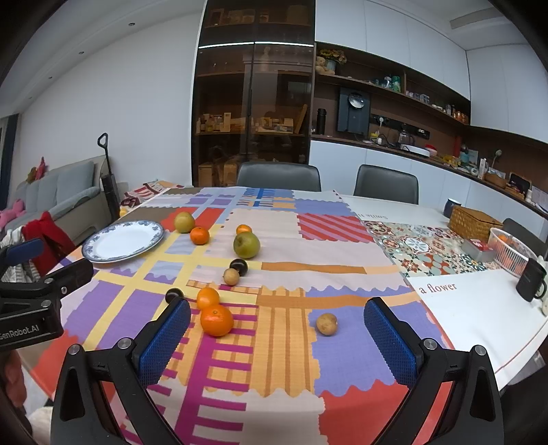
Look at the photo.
As for the point at (159, 166) and the point at (305, 328), the farther away is the point at (159, 166).
Measured from the camera, the point at (452, 188) is 1.3 m away.
The point at (194, 379) and the point at (120, 189) differ in depth, and the closer of them is the point at (194, 379).
The estimated depth of the point at (138, 118) from the camera is 1.5 m.
The point at (389, 230) appears at a camera distance of 0.6 m.
